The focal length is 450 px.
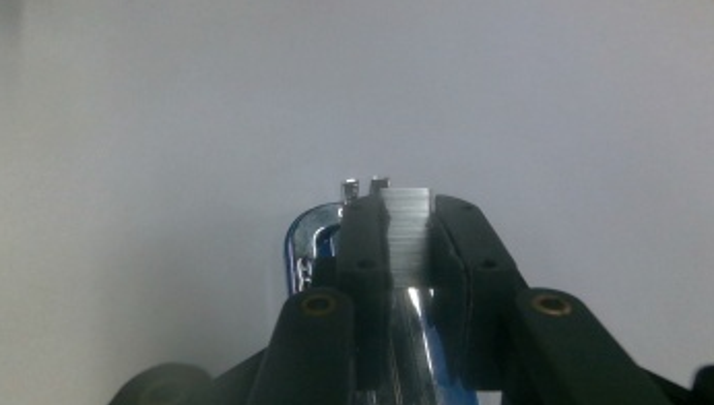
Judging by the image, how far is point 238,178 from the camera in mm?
182

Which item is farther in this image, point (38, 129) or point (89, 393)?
point (38, 129)

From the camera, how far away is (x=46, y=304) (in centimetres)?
16.0

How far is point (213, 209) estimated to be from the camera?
17.6 centimetres

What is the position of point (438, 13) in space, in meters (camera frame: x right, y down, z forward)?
(0.040, -0.093, 0.220)

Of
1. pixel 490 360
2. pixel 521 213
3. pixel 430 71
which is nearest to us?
pixel 490 360

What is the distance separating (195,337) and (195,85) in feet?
0.358

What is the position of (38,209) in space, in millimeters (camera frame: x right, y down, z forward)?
(-123, 3, 175)

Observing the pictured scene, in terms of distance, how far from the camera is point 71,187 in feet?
0.587

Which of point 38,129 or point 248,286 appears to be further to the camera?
point 38,129

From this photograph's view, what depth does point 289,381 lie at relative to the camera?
2.16 inches

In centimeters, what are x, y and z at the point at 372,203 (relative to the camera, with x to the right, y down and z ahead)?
(0.4, 0.0, 10.2)

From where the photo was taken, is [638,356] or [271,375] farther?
[638,356]

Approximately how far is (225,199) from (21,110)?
0.329 ft

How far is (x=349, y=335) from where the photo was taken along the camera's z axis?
6.3 cm

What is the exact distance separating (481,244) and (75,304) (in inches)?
5.83

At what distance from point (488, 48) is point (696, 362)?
0.503 ft

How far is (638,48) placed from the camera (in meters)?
0.214

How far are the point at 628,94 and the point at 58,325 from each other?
0.251 m

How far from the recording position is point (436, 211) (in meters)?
0.097

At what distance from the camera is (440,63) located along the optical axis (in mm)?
208

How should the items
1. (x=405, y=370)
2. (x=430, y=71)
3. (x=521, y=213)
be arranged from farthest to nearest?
(x=430, y=71), (x=521, y=213), (x=405, y=370)

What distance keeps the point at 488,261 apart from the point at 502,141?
126 millimetres
